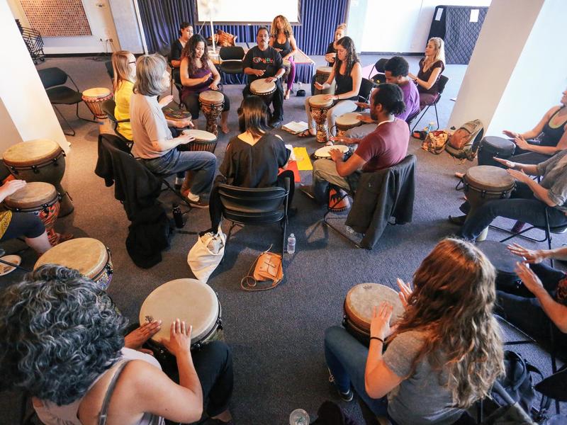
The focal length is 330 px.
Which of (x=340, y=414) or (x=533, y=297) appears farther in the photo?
(x=533, y=297)

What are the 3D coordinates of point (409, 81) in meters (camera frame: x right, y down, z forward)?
(1.44, -1.50, 3.79)

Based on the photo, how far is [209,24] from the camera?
313 inches

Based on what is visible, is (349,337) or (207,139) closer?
(349,337)

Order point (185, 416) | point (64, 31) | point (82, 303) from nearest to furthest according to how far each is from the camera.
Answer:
point (82, 303)
point (185, 416)
point (64, 31)

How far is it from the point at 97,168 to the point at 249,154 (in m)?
1.26

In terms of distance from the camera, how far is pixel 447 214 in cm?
340

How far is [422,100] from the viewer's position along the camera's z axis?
462 cm

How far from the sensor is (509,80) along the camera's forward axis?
3.87 meters

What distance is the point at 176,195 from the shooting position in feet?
11.7

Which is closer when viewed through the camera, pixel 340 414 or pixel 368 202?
pixel 340 414

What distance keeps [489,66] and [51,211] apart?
4944mm

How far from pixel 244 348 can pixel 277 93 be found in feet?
12.5

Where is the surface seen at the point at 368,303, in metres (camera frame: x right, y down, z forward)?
(0.44, 0.47, 1.71)

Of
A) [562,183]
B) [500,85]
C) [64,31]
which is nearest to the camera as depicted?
[562,183]

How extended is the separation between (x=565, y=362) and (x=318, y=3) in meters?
8.49

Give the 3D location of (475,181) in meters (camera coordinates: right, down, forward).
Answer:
(1.60, -0.26, 2.76)

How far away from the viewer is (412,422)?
133 centimetres

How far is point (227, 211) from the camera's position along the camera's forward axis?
98.0 inches

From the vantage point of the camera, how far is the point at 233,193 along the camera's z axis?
7.52ft

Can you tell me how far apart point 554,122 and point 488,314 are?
322 cm

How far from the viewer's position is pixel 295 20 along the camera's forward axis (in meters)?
8.16

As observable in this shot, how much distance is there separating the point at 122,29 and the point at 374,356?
917 centimetres
